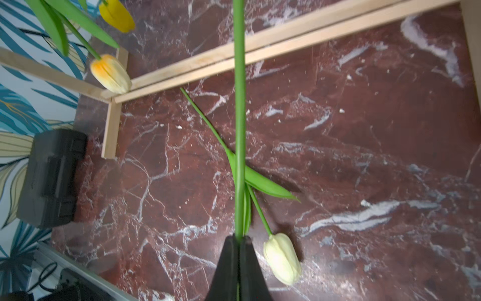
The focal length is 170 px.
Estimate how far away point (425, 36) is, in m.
0.181
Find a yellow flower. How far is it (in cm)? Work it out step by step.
Position in the image: (109, 72)
Edge pixels: (101, 83), (122, 66)
Apparent size = sqrt((122 - 101)^2 + (83 - 66)^2) = 27 px
Actual size ≈ 4.1 cm
Distance = focal length * actual size / apparent size = 170 * 4.1 / 27 = 25.8 cm
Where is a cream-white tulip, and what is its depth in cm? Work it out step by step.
Position in the image: (279, 253)
Edge pixels: (269, 265), (295, 253)
Apparent size = sqrt((295 - 269)^2 + (265 - 253)^2) = 29 px
Actual size ≈ 3.1 cm
Distance = focal length * actual size / apparent size = 170 * 3.1 / 29 = 18.2 cm
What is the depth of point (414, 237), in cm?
16.2
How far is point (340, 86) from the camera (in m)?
0.211
